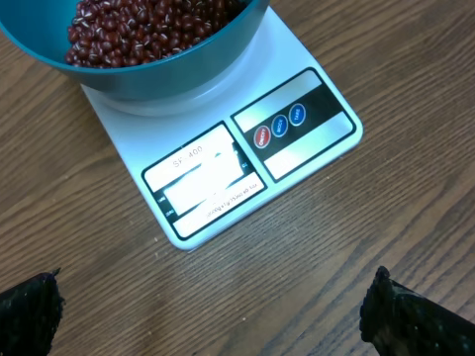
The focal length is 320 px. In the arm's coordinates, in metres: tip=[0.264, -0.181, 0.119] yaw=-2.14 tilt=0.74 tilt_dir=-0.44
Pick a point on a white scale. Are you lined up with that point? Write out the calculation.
White scale: at (220, 144)
Spot straight below the gripper: (238, 280)
Error right in the picture ≈ -0.009 m
Error up in the picture ≈ 0.089 m
Picture right, in the arm's axes = (cos(yaw), sin(yaw)) = (cos(-2.14), sin(-2.14)) = (-0.539, -0.842)
Picture up, in the arm's axes = (-sin(yaw), cos(yaw)) = (0.842, -0.539)
Move = error right * picture right + error up * picture up = -0.009 * (-0.539, -0.842) + 0.089 * (0.842, -0.539) = (0.080, -0.040) m
New position = tip + move = (0.264, -0.181) + (0.080, -0.040) = (0.344, -0.221) m
Length of the move = sqrt(0.080^2 + (-0.040)^2) = 0.089 m
Lined up (within 0.02 m)? 0.089 >= 0.02, so no
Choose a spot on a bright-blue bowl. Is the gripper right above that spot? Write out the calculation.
Bright-blue bowl: at (33, 21)
Spot straight below the gripper: (238, 280)
Error right in the picture ≈ -0.118 m
Error up in the picture ≈ 0.150 m
Picture right, in the arm's axes = (cos(yaw), sin(yaw)) = (cos(-2.14), sin(-2.14)) = (-0.539, -0.842)
Picture up, in the arm's axes = (-sin(yaw), cos(yaw)) = (0.842, -0.539)
Move = error right * picture right + error up * picture up = -0.118 * (-0.539, -0.842) + 0.150 * (0.842, -0.539) = (0.190, 0.019) m
New position = tip + move = (0.264, -0.181) + (0.190, 0.019) = (0.454, -0.162) m
Length of the move = sqrt(0.190^2 + 0.019^2) = 0.191 m
Lined up (within 0.02 m)? 0.191 >= 0.02, so no
